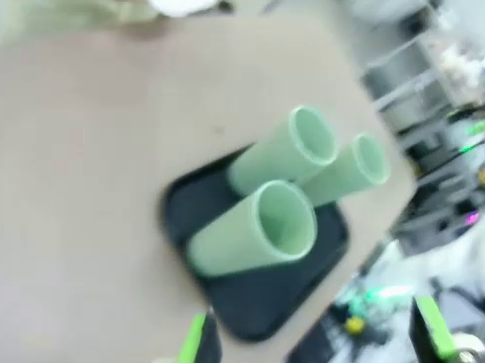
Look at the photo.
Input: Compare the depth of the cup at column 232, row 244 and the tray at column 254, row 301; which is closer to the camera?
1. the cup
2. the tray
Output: 1
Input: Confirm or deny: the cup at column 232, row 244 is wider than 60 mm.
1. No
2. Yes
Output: 2
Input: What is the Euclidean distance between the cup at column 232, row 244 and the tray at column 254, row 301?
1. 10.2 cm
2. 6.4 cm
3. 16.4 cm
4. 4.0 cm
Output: 3
